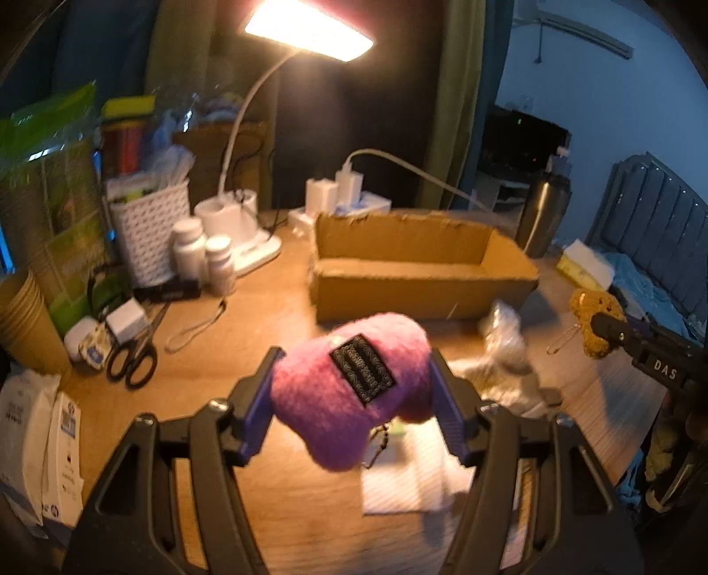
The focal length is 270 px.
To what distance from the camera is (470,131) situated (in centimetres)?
86.5

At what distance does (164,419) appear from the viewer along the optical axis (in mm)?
159

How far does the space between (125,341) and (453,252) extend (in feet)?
1.396

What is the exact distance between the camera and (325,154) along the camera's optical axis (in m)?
0.739

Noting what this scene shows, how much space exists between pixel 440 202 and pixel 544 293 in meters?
0.758

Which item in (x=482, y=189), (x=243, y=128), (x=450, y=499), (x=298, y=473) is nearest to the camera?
(x=450, y=499)

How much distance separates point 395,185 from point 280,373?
3.211 feet

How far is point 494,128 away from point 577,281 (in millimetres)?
1372

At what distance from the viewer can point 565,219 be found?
154.4 cm

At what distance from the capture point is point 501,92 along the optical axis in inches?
54.77

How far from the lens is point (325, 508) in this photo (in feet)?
0.442

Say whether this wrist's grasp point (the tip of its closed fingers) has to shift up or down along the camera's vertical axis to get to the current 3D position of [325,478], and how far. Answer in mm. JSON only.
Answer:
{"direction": "down", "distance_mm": 98}

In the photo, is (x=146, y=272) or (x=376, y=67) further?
(x=376, y=67)

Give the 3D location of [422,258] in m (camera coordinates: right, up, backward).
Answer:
(0.098, 0.038, -0.371)

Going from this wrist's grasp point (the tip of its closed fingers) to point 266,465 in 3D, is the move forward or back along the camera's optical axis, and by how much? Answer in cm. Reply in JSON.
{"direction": "forward", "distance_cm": 2.3}

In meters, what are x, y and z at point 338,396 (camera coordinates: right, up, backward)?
(-0.005, -0.038, -0.087)

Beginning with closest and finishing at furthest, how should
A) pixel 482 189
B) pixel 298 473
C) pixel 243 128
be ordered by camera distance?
pixel 298 473 → pixel 243 128 → pixel 482 189

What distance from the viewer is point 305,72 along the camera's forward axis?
0.562 metres

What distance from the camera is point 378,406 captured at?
0.091m

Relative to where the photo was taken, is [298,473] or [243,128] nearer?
[298,473]

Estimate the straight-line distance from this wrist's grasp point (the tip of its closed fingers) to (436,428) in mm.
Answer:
98

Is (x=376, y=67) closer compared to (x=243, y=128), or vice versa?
(x=243, y=128)

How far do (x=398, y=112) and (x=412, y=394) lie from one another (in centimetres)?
93.0

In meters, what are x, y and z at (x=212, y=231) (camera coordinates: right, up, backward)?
(-0.172, 0.067, -0.299)

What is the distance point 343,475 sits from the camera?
157mm

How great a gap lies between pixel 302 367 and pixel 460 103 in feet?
3.384

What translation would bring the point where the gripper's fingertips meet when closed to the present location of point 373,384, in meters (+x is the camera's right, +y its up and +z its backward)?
(0.008, 0.000, 0.039)
